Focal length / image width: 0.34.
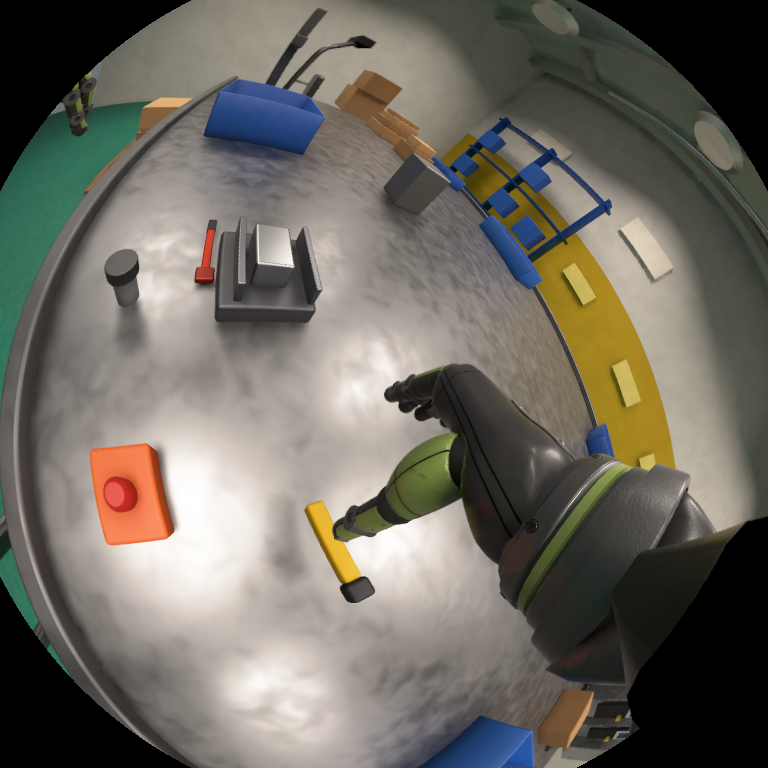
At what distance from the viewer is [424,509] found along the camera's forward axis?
101 millimetres

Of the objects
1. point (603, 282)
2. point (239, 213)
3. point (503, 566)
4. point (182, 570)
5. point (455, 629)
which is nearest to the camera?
point (503, 566)

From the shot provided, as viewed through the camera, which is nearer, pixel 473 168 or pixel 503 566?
pixel 503 566

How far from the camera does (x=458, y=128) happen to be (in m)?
3.911

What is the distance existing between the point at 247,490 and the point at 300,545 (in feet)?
0.319

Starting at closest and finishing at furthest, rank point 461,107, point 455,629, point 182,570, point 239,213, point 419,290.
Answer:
1. point 182,570
2. point 455,629
3. point 239,213
4. point 419,290
5. point 461,107

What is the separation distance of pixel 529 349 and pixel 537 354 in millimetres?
111

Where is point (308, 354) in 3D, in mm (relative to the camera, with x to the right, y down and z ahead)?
(-119, -47, 396)

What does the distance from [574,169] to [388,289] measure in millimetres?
5544

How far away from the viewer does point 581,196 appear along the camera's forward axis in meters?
2.764

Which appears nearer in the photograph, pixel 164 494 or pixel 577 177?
pixel 164 494

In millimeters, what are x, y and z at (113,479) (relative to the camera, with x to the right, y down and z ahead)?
(-243, 86, 129)

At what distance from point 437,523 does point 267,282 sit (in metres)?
0.486

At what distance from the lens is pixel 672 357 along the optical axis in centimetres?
212.3

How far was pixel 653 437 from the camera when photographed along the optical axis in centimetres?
241.7

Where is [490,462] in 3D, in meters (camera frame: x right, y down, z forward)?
(0.034, 0.025, 0.076)

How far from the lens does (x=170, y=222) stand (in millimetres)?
306

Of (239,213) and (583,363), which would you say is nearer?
(239,213)

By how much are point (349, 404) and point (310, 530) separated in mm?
200

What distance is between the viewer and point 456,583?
1.232ft

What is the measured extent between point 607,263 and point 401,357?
15.306ft

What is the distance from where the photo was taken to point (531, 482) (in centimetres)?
6.3

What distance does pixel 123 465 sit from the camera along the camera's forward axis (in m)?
0.153
